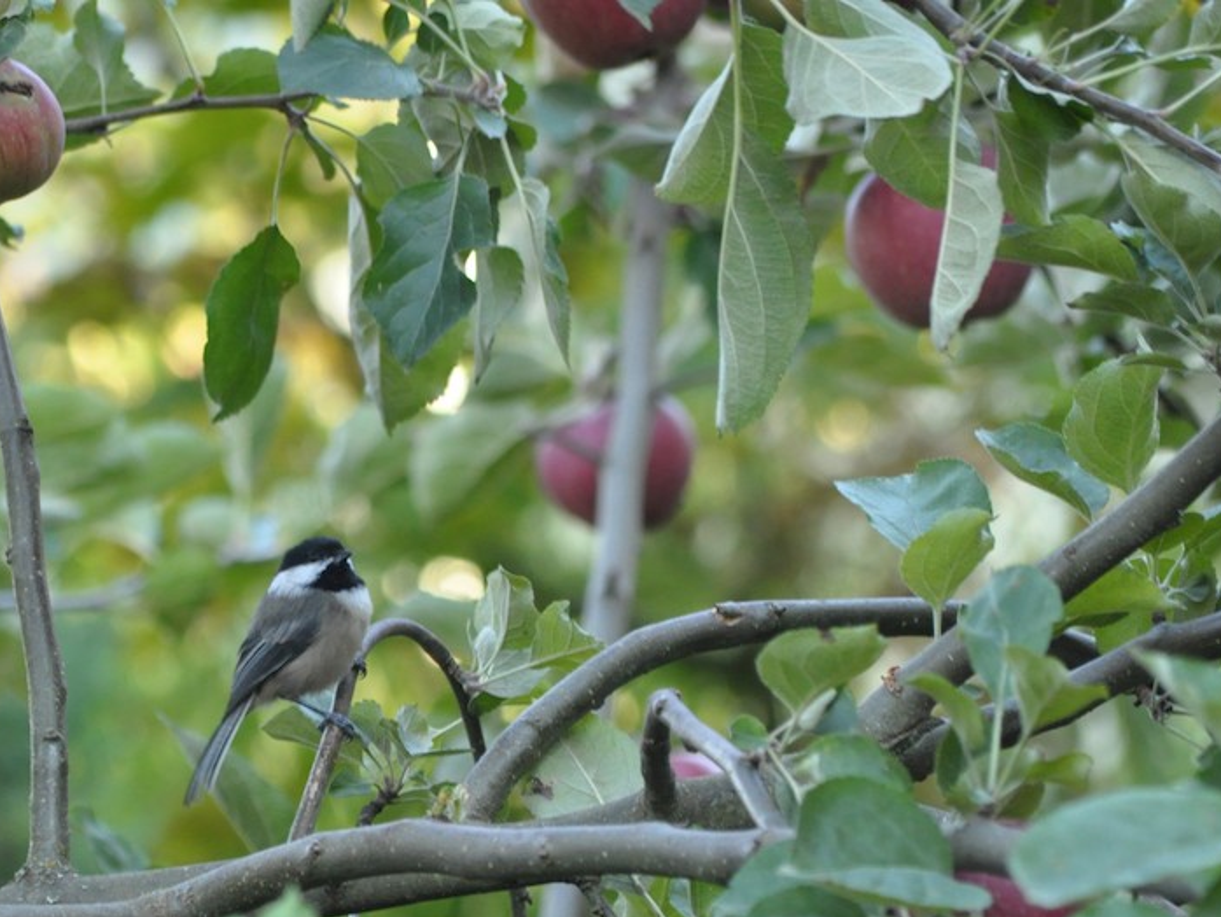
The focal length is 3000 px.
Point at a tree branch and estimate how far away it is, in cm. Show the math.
Location: (655, 657)
Edge pixels: (466, 777), (919, 601)
Size in pixels = √((919 - 466)² + (777 - 601)²) = 486 px
True size ≈ 20.6 cm
Depth = focal length × true size / size in pixels = 3000 × 20.6 / 486 = 127.2 cm
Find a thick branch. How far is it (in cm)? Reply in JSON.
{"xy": [324, 882], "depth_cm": 114.5}
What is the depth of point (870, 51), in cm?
124.2
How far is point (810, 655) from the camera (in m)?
1.11
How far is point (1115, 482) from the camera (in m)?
1.24
